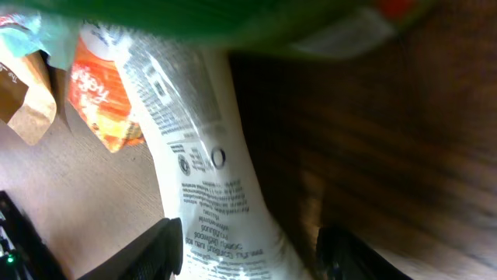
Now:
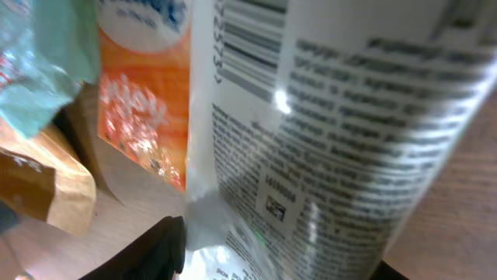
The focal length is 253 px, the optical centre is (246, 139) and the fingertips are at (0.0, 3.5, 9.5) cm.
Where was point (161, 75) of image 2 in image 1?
[107, 72]
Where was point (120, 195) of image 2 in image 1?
[73, 127]
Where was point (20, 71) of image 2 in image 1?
[24, 25]
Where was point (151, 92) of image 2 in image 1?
[101, 81]
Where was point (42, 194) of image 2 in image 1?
[12, 101]
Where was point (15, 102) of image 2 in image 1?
[14, 34]
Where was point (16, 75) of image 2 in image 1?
[21, 24]
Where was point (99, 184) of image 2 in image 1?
[60, 112]
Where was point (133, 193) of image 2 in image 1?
[82, 130]
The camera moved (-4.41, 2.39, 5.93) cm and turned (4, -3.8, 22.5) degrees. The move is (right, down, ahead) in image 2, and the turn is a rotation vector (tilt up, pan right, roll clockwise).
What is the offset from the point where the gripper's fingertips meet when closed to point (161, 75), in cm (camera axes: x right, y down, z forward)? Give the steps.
Same point in image 1: (107, 72)
Lens distortion: small
Without the rotation = (107, 72) rotated by (-4, 3.8, -22.5) degrees = (118, 144)
Parallax in y = 144 - 75 = 69 px
Pixels from centre = 144 - 139 = 5 px
Depth = (focal length × move down - pixels from centre × move ahead) / parallax = (253 × 2.39 - 5 × 5.93) / 69 = (604.67 - 29.65) / 69 = 575.02 / 69 = 8.3 cm
Right of the camera = (x - centre x) × depth / focal length = (161 - 246) × 8.3 / 253 = -2.8 cm
Down from the camera = (y - centre y) × depth / focal length = (75 - 139) × 8.3 / 253 = -2.1 cm
From the fingertips = (right, down, depth) - fingertips = (-2.8, -2.1, 8.3) - (0.0, 3.5, 9.5) = (-2.8, -5.6, -1.2) cm
Would the fingertips close on that exact spot? no
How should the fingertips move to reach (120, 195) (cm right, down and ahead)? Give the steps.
Same point in image 1: (73, 127)
Lens distortion: small, but the point shifts too little to triangulate reliably
Estimated depth ≈ 18.4 cm
Right of the camera = (x - centre x) × depth / focal length = (120 - 246) × 18.4 / 253 = -9.2 cm
Down from the camera = (y - centre y) × depth / focal length = (195 - 139) × 18.4 / 253 = 4.1 cm
From the fingertips = (right, down, depth) - fingertips = (-9.2, 4.1, 18.4) - (0.0, 3.5, 9.5) = (-9.2, 0.6, 8.9) cm
Would the fingertips close on that exact spot? no
